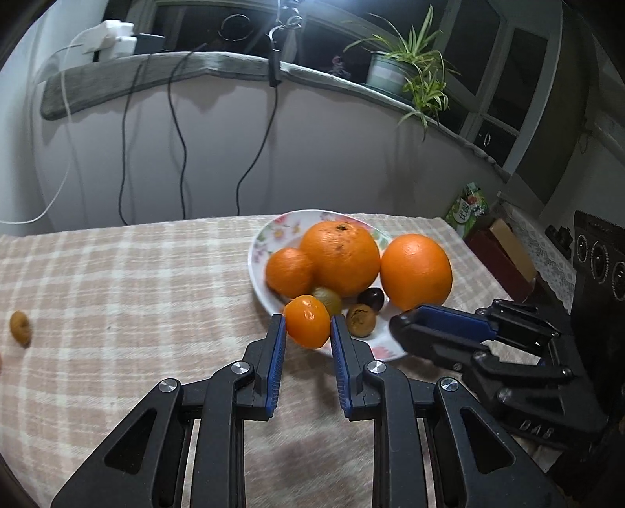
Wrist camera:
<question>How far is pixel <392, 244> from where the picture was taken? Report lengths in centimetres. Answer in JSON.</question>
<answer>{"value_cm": 20.4}</answer>
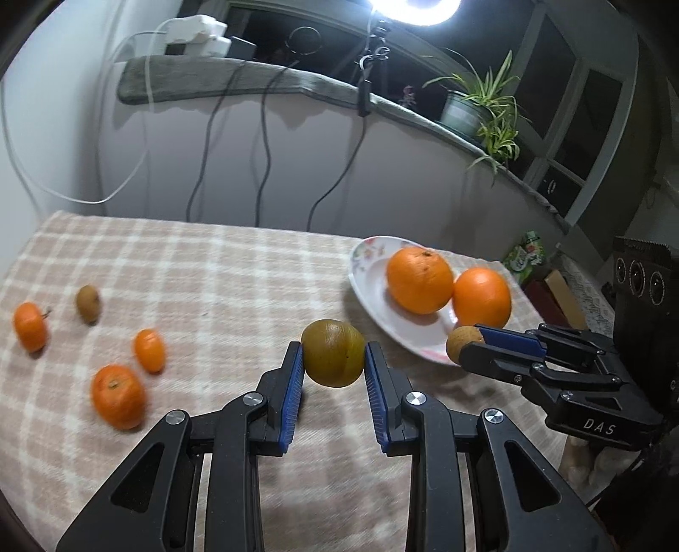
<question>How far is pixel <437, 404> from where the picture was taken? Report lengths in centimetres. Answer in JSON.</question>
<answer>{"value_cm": 7.3}</answer>
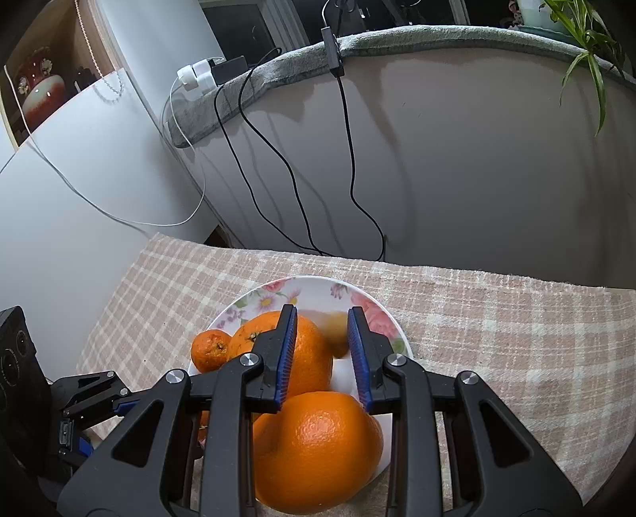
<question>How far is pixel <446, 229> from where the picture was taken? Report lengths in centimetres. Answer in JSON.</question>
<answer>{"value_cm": 36.7}</answer>
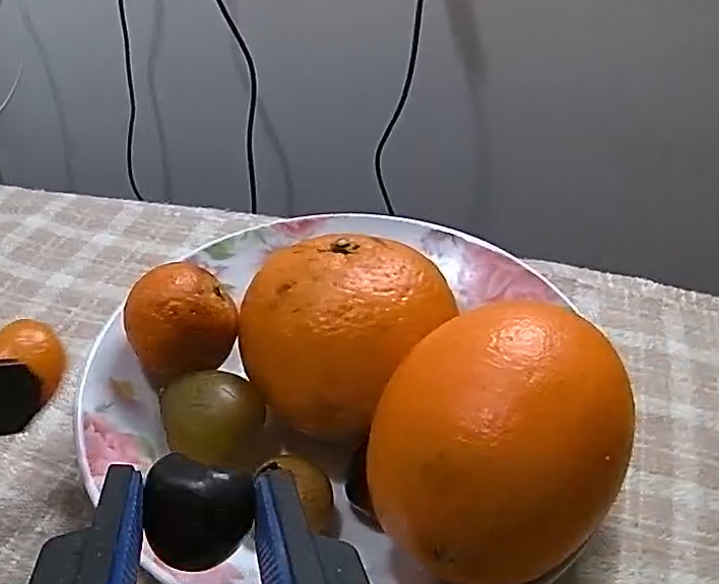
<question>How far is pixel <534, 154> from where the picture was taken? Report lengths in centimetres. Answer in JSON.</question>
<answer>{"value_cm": 45.3}</answer>
